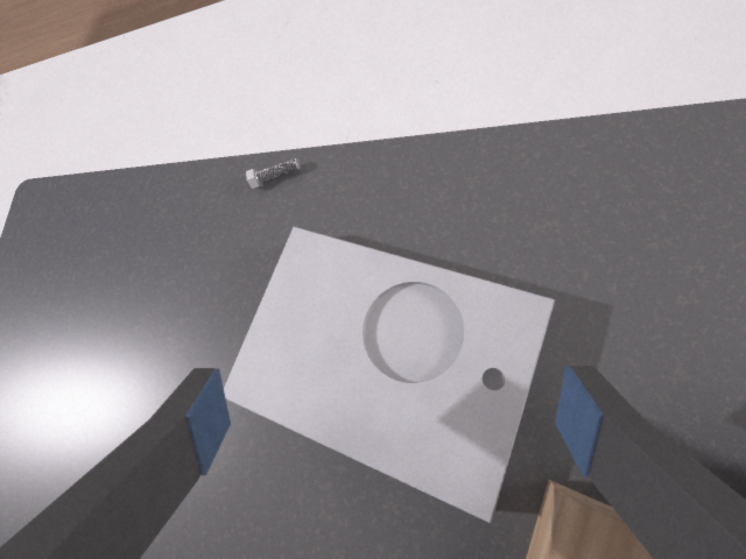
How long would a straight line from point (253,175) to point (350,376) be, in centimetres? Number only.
11.9

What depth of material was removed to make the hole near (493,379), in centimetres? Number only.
0.6

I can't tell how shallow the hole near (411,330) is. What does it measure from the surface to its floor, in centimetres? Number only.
0.4

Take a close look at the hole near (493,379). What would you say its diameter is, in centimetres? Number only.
0.8

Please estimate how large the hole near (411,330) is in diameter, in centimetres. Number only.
4.0

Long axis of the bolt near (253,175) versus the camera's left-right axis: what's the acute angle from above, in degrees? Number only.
13

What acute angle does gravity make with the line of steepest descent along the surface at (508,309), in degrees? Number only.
90

